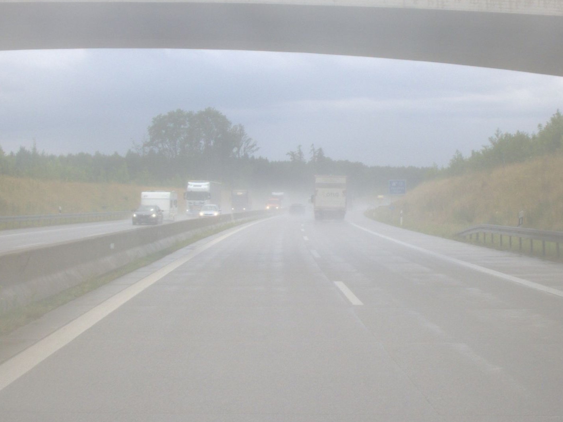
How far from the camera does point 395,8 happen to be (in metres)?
36.6

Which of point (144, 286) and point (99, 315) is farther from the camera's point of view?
point (144, 286)

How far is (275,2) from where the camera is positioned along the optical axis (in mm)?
36318

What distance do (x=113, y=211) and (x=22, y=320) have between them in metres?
14.3

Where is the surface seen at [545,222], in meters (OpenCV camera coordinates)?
(8.63, 0.36, 44.60)

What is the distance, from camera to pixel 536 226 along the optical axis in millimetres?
44654

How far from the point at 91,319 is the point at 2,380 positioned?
5648 millimetres

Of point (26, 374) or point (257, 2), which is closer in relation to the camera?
point (26, 374)

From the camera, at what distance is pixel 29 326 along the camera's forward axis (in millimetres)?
16257

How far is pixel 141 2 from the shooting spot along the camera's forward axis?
36.5m

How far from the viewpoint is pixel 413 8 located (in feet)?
120

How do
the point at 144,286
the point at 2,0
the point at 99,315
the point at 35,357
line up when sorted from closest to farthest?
the point at 35,357 < the point at 99,315 < the point at 144,286 < the point at 2,0

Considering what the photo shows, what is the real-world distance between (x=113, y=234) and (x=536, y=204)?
62.0 ft

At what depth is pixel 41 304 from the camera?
18.0 meters

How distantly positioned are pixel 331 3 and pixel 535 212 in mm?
12313

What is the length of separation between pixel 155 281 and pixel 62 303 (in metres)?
6.12

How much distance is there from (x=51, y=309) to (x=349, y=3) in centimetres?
2005

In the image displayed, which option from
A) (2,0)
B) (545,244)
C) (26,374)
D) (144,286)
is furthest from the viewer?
(545,244)

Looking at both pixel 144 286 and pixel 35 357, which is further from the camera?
pixel 144 286

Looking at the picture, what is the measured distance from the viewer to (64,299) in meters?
20.3

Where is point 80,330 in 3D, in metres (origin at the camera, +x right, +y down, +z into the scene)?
(-2.34, 1.39, 15.83)

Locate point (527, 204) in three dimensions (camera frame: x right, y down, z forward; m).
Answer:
(8.07, -0.23, 44.82)

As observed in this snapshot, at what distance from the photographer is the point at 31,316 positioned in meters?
16.5
